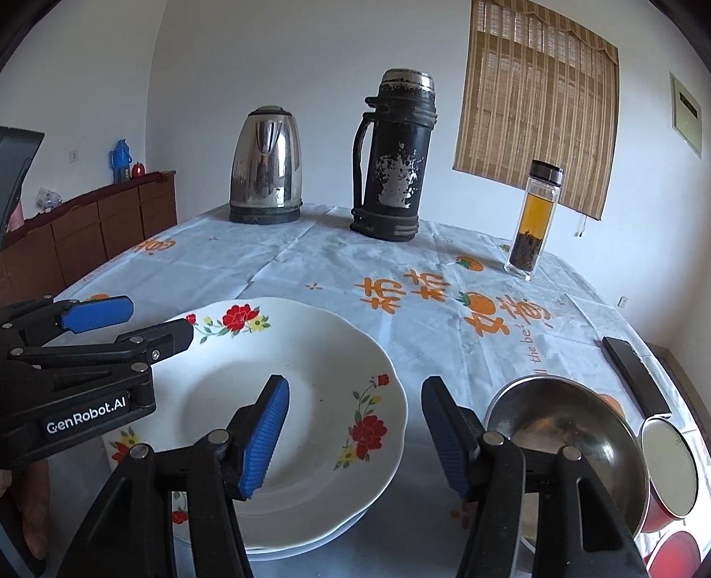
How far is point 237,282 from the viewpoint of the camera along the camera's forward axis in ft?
1.062

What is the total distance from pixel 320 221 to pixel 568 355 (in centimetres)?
51.2

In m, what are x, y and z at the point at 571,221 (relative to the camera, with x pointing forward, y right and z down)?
(1.514, 1.484, -0.490)

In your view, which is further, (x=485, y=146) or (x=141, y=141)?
(x=141, y=141)

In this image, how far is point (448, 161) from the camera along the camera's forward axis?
158.4 centimetres

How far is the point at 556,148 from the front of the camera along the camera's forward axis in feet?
4.441

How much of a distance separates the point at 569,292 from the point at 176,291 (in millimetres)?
654

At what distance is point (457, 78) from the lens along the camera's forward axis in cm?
131.4

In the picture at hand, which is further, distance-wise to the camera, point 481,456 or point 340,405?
point 340,405

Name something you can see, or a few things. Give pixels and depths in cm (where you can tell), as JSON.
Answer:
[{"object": "dark flat bar", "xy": [634, 375]}, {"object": "white flowered plate", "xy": [312, 428], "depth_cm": 15.2}, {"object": "steel bowl", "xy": [569, 433], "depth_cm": 12.4}]

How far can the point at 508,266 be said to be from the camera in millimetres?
484

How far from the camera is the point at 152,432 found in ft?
0.381

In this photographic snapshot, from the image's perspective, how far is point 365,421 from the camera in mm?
143

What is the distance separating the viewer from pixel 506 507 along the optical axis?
0.146 feet

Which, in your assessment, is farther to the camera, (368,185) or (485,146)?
(485,146)

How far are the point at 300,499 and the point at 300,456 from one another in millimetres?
31

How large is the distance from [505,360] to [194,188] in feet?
7.932

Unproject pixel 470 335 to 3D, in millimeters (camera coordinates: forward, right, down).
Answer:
(283, 122, 48)
